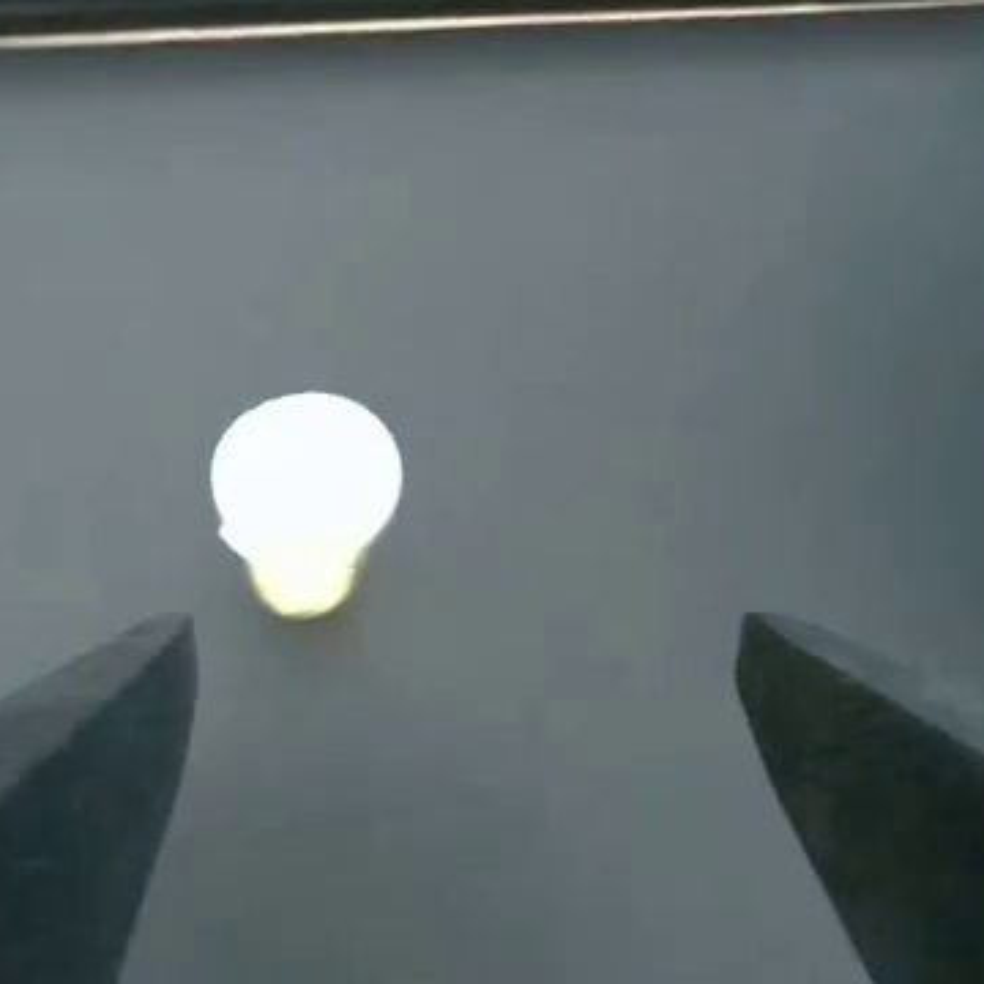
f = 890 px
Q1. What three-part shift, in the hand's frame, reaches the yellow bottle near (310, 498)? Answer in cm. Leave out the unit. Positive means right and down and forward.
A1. -2.1, -0.8, +3.5

